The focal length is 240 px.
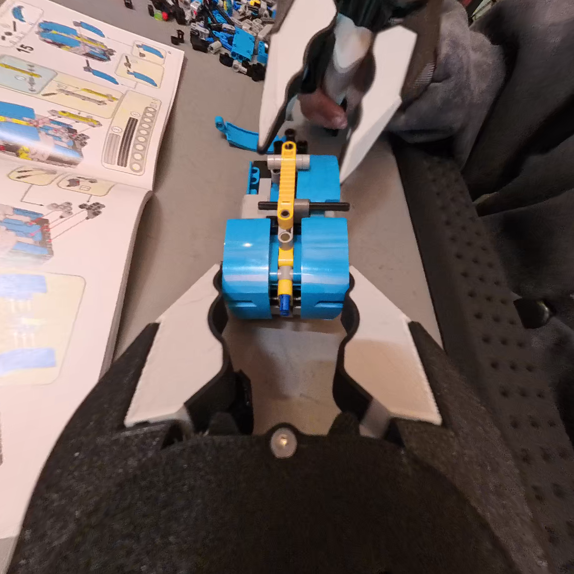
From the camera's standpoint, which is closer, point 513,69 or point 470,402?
point 470,402

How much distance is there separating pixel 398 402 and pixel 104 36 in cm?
35.7

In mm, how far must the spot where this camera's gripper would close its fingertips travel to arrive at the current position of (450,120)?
284

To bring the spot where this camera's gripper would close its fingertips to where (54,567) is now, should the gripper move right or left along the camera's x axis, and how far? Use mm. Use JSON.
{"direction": "left", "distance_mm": 36}

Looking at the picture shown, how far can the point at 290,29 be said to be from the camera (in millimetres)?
141

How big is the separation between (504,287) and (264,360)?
263 mm

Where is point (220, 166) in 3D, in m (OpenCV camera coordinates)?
(-0.057, -0.105, 0.209)

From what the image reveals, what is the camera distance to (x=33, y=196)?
129 mm

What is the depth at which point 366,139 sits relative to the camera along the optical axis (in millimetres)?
149

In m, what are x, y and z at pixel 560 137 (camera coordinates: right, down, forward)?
(0.299, -0.162, 0.262)

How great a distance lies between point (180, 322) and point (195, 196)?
5.24 inches

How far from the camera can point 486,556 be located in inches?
1.50

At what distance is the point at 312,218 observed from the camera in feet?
0.408

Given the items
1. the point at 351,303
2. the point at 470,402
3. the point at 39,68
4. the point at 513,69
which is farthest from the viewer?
the point at 513,69

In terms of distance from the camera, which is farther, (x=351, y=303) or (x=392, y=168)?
(x=392, y=168)

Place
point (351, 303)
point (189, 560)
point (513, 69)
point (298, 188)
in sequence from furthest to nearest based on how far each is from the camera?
point (513, 69), point (298, 188), point (351, 303), point (189, 560)

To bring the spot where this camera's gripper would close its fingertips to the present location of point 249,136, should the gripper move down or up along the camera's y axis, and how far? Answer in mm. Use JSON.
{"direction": "up", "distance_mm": 131}

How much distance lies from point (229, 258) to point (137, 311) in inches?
2.70

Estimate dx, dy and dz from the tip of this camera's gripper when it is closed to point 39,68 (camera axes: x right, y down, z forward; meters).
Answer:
(-0.178, -0.143, 0.020)

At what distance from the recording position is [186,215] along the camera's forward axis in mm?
179

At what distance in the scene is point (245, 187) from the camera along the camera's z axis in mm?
209

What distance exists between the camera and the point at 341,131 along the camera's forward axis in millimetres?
298

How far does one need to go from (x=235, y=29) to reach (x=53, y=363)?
1.291ft

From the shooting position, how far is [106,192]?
0.147m

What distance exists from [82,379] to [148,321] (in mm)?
39

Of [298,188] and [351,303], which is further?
[298,188]

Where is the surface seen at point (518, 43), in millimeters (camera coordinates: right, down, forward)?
(243, -256, 253)
